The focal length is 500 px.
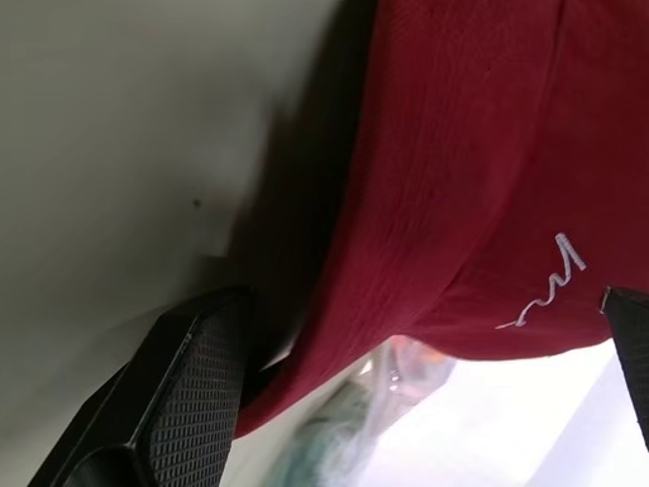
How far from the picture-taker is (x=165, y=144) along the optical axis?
3.01 inches

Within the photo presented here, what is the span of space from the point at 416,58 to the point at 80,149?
0.167ft

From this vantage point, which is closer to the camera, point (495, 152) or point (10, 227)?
point (10, 227)

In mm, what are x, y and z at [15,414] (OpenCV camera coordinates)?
(-50, 28, 81)

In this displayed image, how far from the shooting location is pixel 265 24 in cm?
7.9

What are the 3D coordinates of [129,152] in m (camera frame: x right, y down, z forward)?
(-0.028, -0.013, 0.073)

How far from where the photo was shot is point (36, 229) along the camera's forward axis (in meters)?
0.067

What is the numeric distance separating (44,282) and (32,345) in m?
0.011

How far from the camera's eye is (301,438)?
293 millimetres

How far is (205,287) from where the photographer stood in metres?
0.103

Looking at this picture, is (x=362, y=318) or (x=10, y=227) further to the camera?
(x=362, y=318)

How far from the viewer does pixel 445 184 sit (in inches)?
3.61

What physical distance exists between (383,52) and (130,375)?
0.195 ft

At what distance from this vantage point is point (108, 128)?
68mm

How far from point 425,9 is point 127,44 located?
0.046m

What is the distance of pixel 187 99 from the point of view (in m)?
0.075

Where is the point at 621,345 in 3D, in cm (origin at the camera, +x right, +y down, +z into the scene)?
(5.7, 2.0, 9.2)

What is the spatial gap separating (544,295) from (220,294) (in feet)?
0.401

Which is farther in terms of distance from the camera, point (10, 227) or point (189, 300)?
point (189, 300)

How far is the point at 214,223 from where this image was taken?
94 millimetres

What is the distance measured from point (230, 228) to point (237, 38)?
3.6cm
